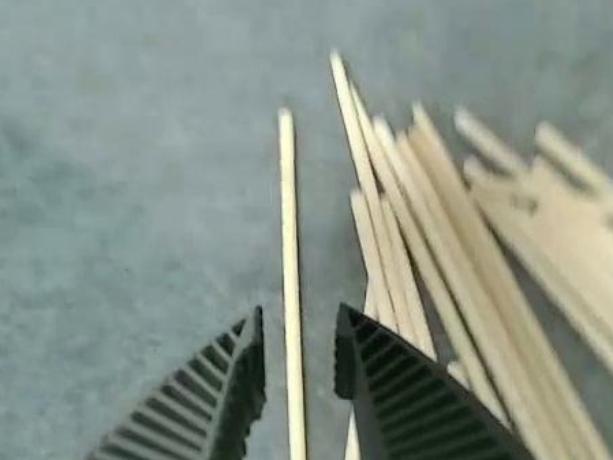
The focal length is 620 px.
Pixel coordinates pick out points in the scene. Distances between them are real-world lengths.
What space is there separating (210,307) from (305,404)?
0.05m

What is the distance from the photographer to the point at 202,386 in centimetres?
10.4

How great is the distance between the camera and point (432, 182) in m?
0.24

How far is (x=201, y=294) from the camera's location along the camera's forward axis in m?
0.24

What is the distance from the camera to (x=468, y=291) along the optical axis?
227 millimetres

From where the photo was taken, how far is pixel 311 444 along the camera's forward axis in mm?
224

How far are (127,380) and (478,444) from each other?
177 millimetres

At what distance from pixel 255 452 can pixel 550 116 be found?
0.17 m

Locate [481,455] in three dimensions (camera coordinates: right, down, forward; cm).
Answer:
(2.4, 3.1, 8.6)

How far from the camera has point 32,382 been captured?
0.24 metres

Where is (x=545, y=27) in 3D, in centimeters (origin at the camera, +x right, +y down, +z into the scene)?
(9.7, -8.2, 25.0)

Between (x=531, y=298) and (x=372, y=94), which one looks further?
(x=372, y=94)

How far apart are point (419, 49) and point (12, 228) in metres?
0.18

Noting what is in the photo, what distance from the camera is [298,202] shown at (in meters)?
0.24

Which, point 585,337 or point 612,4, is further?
point 612,4

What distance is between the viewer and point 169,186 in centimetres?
25.1

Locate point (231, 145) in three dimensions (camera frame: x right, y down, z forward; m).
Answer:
(-0.031, -0.035, 0.253)

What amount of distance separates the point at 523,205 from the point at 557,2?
0.09m

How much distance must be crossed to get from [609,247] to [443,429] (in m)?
0.16

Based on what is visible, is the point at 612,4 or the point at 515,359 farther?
the point at 612,4

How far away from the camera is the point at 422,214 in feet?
0.76
